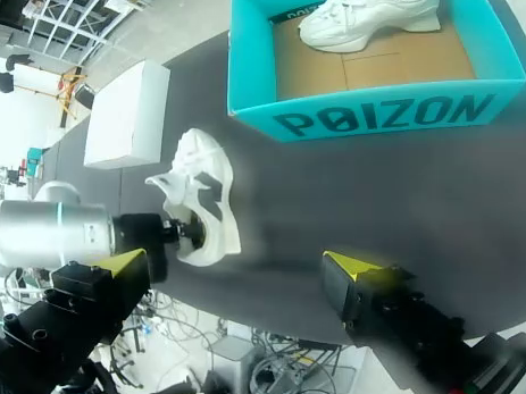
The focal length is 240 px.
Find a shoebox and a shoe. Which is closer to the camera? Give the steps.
Shoebox: pixel (435, 91), depth ≈ 18.0 cm
Shoe: pixel (198, 182), depth ≈ 44.9 cm
Depths: 18.0 < 44.9
Answer: shoebox
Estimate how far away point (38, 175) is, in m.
1.993
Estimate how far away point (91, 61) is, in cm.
379.1
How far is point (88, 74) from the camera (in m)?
3.764
